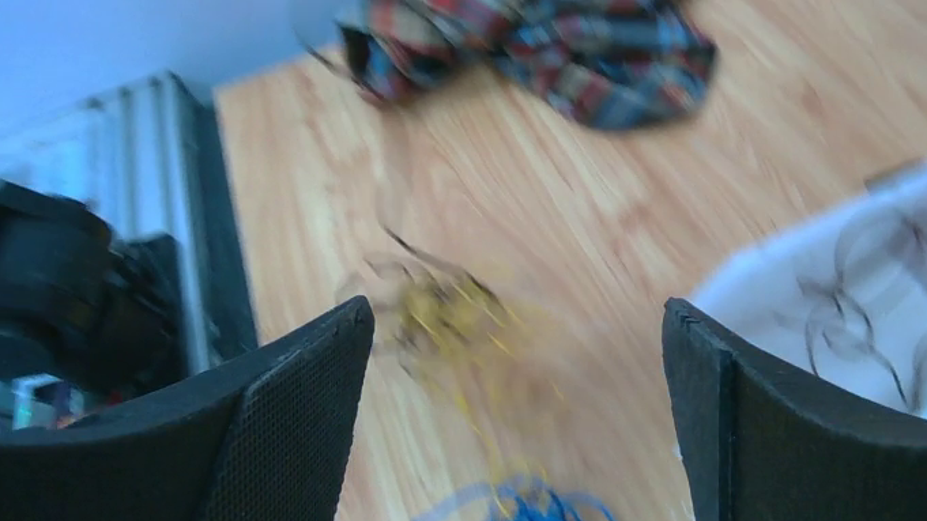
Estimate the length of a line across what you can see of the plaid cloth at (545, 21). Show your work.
Real span ≈ 28.5 cm
Opposite edges: (339, 21), (688, 21)
Span in pixels = 688 - 339 = 349 px
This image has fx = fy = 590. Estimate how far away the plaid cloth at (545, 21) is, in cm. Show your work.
Distance from the camera = focal length · real span / span in pixels = 590 · 28.5 / 349 = 48.2 cm
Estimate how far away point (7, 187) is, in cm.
30.5
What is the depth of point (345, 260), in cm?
44.1
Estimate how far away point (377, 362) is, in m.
0.393
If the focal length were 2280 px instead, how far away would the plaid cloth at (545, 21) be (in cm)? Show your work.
Distance from the camera = focal length · real span / span in pixels = 2280 · 28.5 / 349 = 186.2 cm
